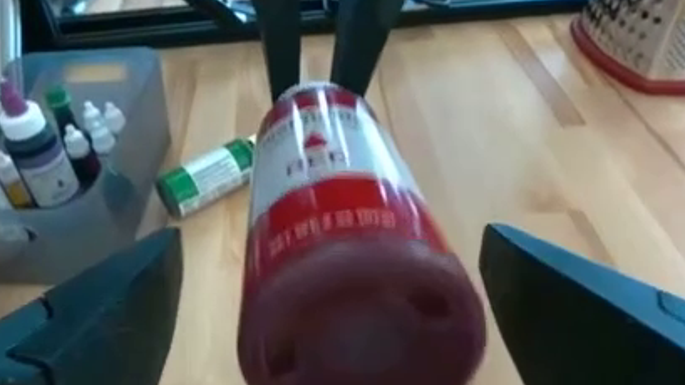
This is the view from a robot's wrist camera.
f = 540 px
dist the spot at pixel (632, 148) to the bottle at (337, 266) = 0.452 meters.
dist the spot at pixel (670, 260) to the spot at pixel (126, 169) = 0.371 meters.
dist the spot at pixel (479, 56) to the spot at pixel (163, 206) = 0.354 meters.
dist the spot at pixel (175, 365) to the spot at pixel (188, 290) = 0.055 meters.
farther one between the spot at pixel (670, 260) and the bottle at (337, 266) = The spot at pixel (670, 260).
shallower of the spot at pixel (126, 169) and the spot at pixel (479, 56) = The spot at pixel (126, 169).
